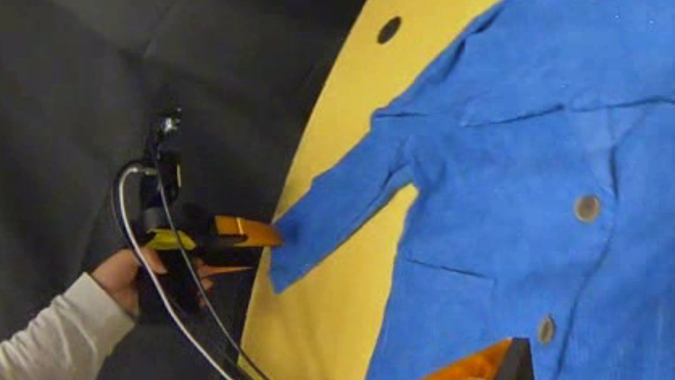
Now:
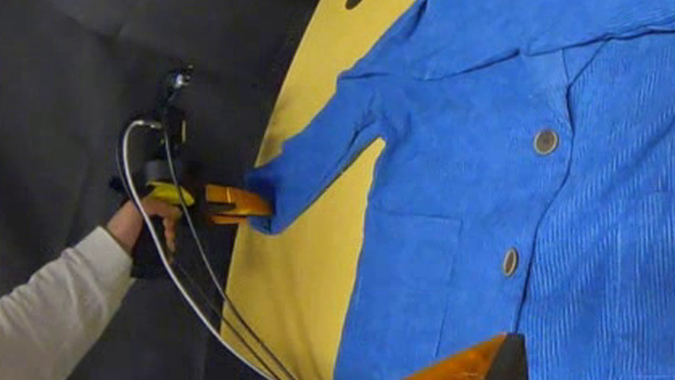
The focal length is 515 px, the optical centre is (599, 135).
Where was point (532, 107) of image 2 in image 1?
[574, 169]
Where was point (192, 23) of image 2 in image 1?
[221, 44]
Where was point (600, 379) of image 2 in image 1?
out of view
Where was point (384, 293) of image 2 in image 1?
[413, 346]
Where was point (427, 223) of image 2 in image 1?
[461, 279]
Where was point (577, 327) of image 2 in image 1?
out of view
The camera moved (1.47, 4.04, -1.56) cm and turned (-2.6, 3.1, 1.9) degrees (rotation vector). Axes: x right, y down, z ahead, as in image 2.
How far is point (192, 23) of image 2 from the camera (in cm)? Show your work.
In image 1: (221, 44)
Lens distortion: too large to triangulate
Depth: about 76.7 cm
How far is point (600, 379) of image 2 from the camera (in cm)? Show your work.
In image 1: out of view, so can't triangulate
Depth: about 31.0 cm
